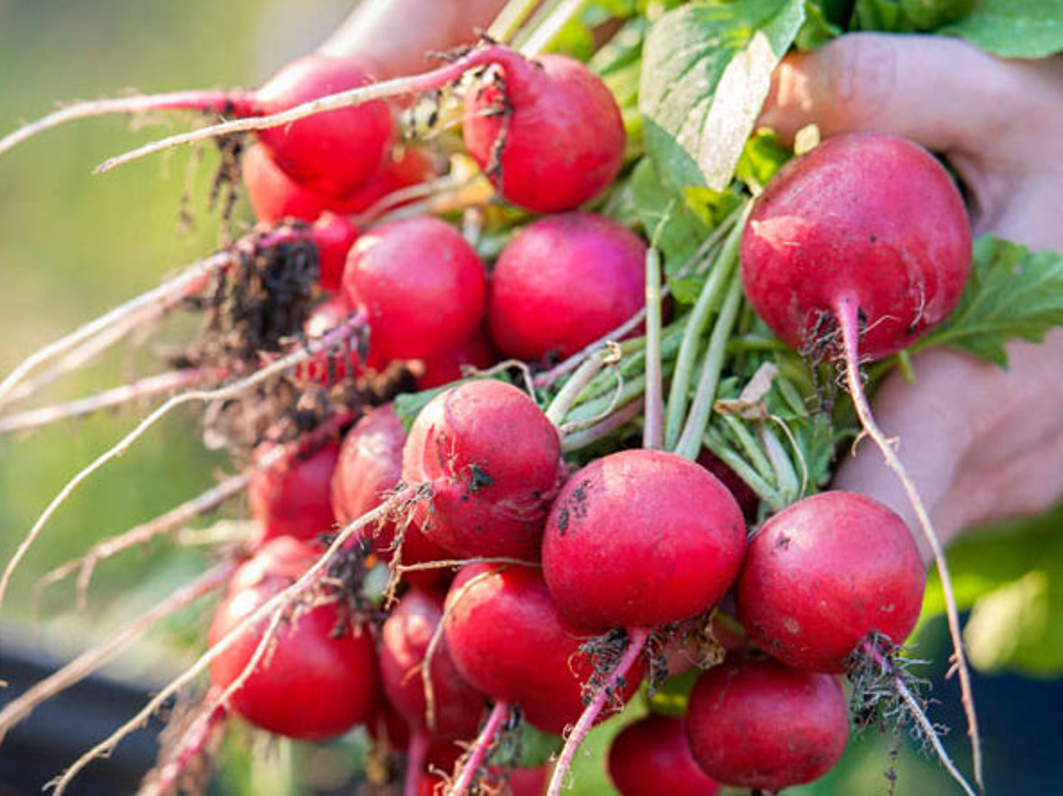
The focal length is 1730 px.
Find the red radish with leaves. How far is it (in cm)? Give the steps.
Position in the image: (866, 284)
Edge pixels: (834, 138), (979, 784)
Size in pixels = √((979 − 834)² + (784 − 138)²) = 662 px
Physical size ≈ 11.3 cm
Depth = focal length × physical size ÷ size in pixels = 1730 × 11.3 ÷ 662 = 29.5 cm
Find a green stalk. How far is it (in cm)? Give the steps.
Position in the image: (698, 334)
Edge pixels: (664, 445), (739, 223)
Size in pixels = √((739 − 664)² + (445 − 223)²) = 234 px
Physical size ≈ 4.2 cm
Depth = focal length × physical size ÷ size in pixels = 1730 × 4.2 ÷ 234 = 31.1 cm
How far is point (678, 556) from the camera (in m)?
0.275
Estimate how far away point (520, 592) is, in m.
0.295
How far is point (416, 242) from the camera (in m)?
0.330
